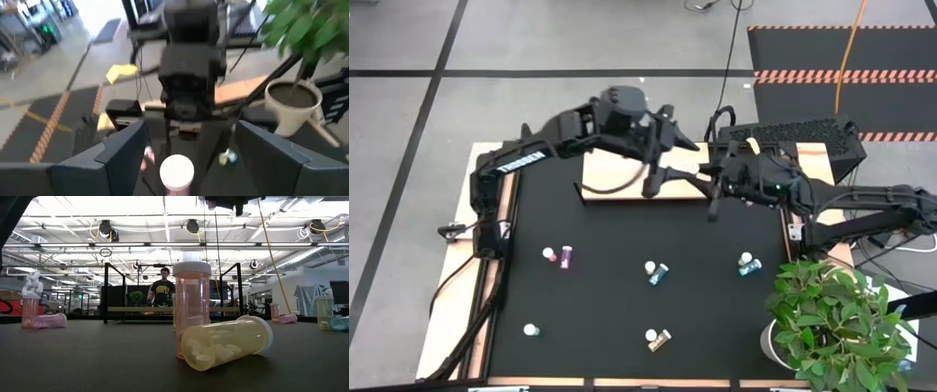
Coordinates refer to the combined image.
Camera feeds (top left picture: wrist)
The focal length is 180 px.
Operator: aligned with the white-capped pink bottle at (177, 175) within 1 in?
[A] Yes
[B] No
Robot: [B]
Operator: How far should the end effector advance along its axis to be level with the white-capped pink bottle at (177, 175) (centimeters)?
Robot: 0.6 cm
